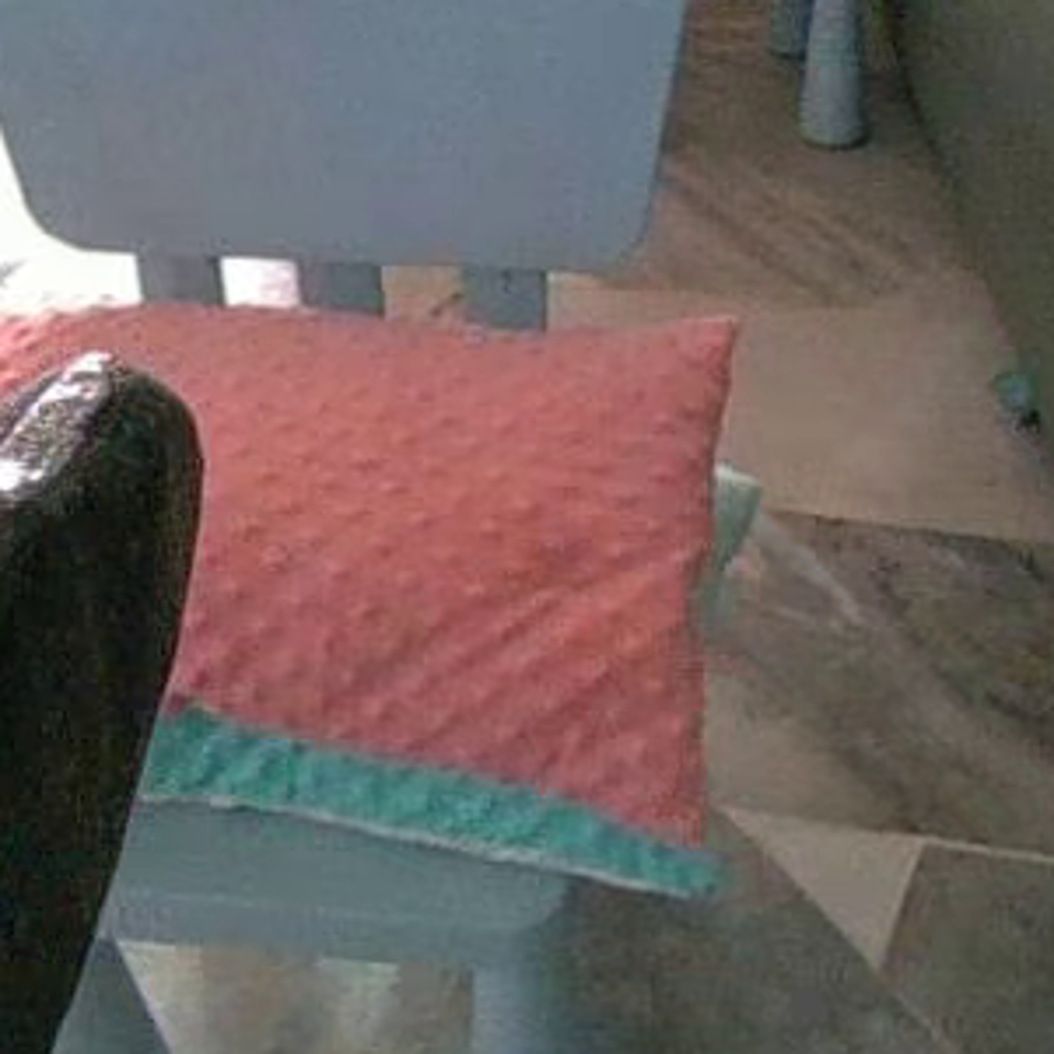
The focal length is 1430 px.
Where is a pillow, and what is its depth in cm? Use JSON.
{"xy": [442, 646], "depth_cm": 59.8}
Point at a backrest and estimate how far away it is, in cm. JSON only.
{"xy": [330, 82], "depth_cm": 72.8}
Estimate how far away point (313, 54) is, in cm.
72.1
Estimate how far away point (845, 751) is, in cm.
107.7
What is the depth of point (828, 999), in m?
0.922
